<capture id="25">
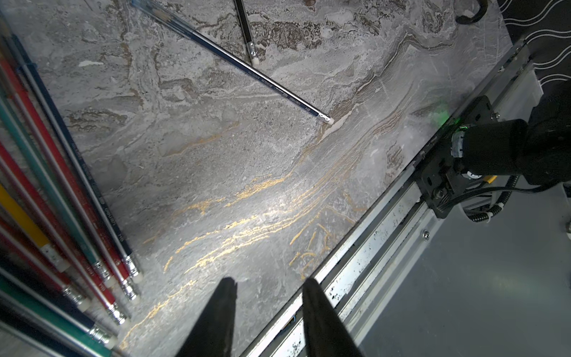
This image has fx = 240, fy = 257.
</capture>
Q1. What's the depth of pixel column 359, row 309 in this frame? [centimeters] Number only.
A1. 26.1

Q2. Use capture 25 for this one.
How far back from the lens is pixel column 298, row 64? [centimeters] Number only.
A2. 23.2

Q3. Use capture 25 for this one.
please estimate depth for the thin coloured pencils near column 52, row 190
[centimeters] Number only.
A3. 14.5

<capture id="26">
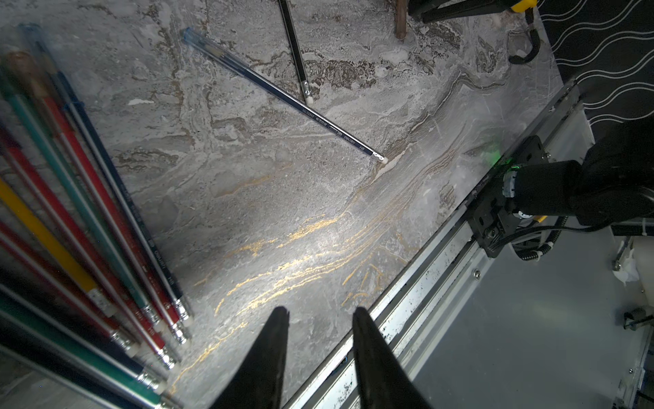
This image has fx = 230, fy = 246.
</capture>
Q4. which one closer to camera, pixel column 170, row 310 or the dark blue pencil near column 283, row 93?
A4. pixel column 170, row 310

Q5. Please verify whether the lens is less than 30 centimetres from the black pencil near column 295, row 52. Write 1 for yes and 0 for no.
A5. 1

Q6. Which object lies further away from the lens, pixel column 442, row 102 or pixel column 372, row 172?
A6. pixel column 442, row 102

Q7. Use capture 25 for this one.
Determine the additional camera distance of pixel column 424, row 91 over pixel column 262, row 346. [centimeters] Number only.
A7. 10.6

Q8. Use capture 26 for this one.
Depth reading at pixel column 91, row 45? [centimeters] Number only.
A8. 14.7

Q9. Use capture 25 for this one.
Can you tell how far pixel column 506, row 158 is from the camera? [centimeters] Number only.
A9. 28.6

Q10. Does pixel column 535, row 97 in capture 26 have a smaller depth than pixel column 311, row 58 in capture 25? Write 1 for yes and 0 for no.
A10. 0

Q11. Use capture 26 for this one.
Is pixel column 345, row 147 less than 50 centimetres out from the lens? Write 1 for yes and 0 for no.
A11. 1

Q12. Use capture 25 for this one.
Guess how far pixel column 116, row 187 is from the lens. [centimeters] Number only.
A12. 16.3

